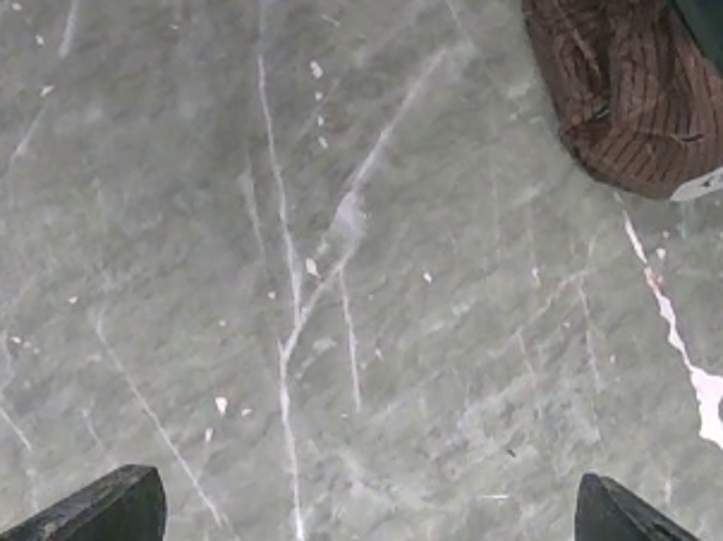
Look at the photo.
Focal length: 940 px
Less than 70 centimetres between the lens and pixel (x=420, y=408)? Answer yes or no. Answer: Yes
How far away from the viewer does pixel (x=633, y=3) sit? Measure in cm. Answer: 33.5 centimetres
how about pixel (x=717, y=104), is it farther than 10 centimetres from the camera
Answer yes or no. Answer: Yes
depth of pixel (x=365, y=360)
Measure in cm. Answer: 39.0 centimetres
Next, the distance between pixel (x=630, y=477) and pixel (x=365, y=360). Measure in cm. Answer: 12.7 centimetres
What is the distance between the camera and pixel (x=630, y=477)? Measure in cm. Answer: 39.7 centimetres
